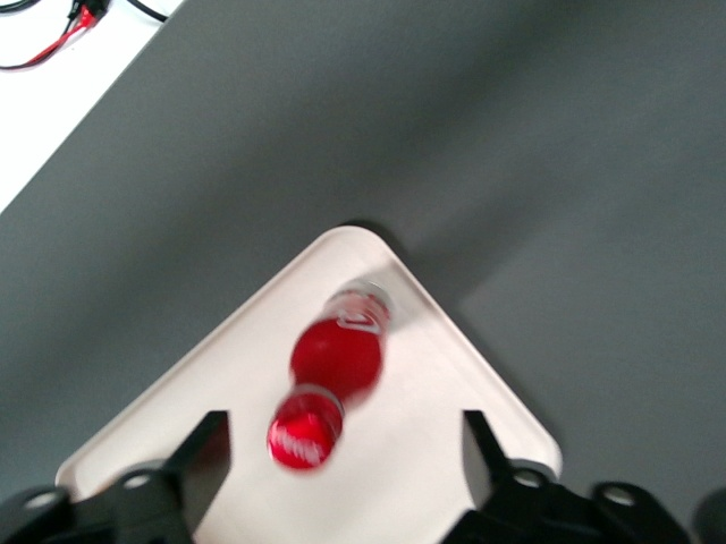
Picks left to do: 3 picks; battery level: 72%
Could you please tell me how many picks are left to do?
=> 3 picks
What's the camera depth reading for the tray at [499, 391]? No need to be exact.
=> 343 mm
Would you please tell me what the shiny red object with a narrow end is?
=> It is a small plastic bottle with a red cap.
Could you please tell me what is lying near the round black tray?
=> The tray is actually pale, with straight sides.
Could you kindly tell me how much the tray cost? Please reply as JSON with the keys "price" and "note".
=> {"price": null, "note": "The price can't be told from the photo."}
